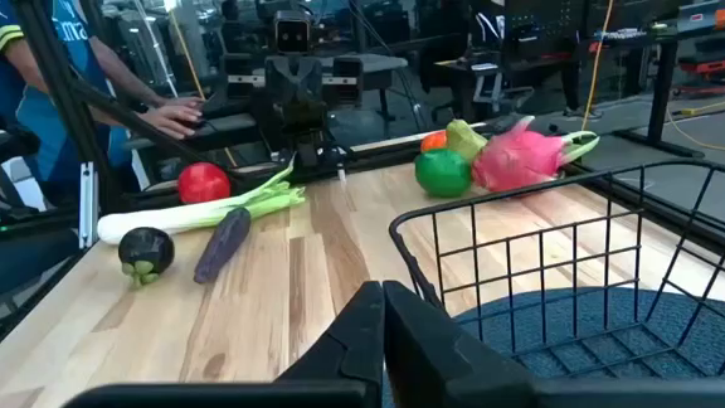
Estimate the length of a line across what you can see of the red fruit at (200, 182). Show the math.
Real span ~ 8.1 cm
Edge pixels: (177, 186), (227, 178)
Span in pixels = sqrt((227 - 177)**2 + (186 - 178)**2) = 51 px
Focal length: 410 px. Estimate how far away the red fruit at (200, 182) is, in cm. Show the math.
Depth = focal length * real span / span in pixels = 410 * 8.1 / 51 = 65.1 cm
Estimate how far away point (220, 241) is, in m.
0.508
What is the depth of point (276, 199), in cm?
61.3
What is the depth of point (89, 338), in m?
0.413
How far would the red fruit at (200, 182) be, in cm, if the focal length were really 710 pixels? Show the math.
Depth = focal length * real span / span in pixels = 710 * 8.1 / 51 = 112.8 cm
